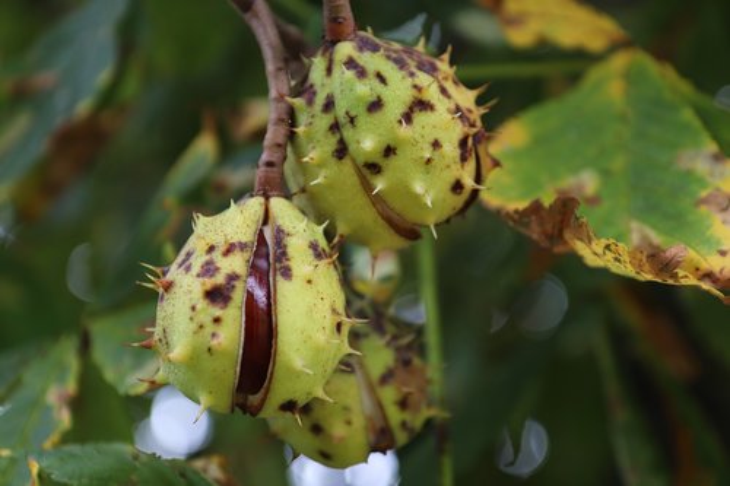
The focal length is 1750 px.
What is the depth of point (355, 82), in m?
0.434
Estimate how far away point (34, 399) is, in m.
0.522
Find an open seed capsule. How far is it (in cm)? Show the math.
Position in the image: (251, 311)
Edges: (231, 410), (275, 197)
Apparent size = sqrt((275 - 231)**2 + (410 - 197)**2) = 217 px
Real size ~ 5.2 cm
Distance from the camera = focal length * real size / apparent size = 1750 * 5.2 / 217 = 41.9 cm
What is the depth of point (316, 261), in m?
0.424
